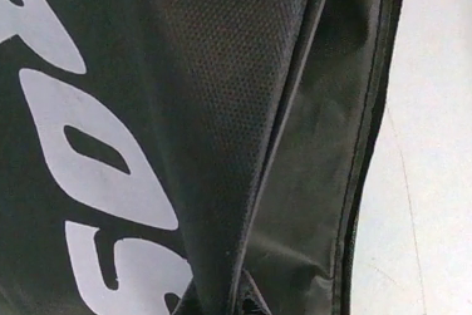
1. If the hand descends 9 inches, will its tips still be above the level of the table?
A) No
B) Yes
A
